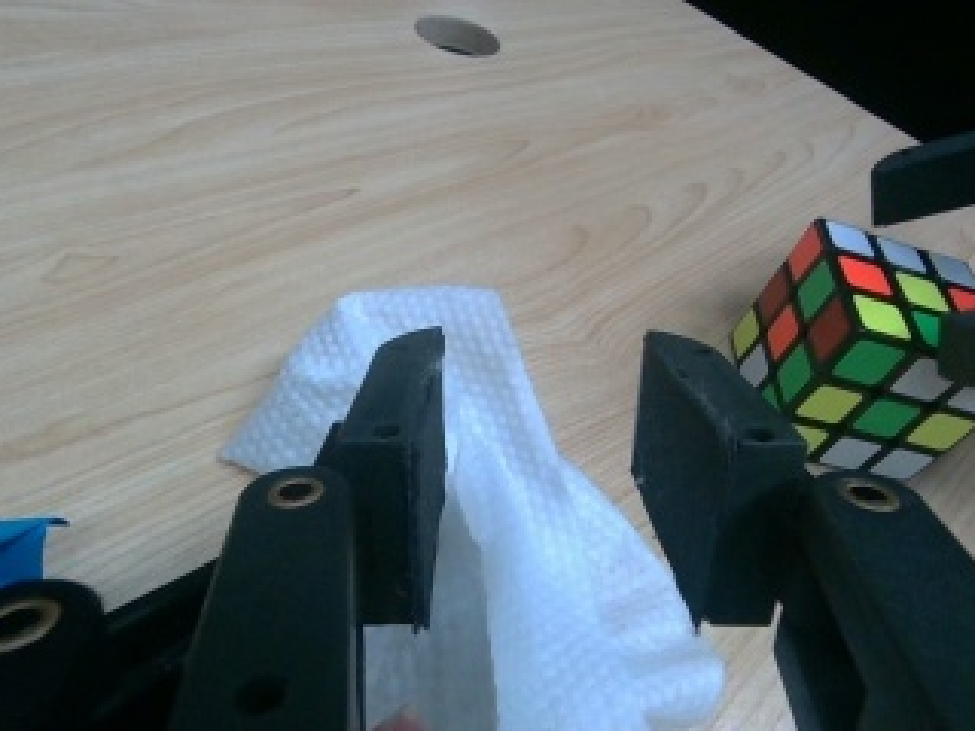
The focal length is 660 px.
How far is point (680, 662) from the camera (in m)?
0.141
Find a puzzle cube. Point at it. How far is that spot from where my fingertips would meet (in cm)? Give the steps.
Where the fingertips would meet: pixel (538, 410), depth ~ 11.4 cm
Puzzle cube: pixel (839, 327), depth ~ 18.7 cm
Forward = object depth - fingertip depth = 18.7 - 11.4 = 7.3 cm
Right of the fingertips ~ 9.2 cm
Down from the fingertips ~ -1.9 cm
Straight-line distance = sqrt(forward**2 + right**2 + down**2) = sqrt(7.3**2 + 9.2**2 + (-1.9)**2) = 11.9 cm
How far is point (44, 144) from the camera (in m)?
0.236
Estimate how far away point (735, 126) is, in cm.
38.9
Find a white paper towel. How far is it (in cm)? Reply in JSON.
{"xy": [559, 647], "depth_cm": 14.1}
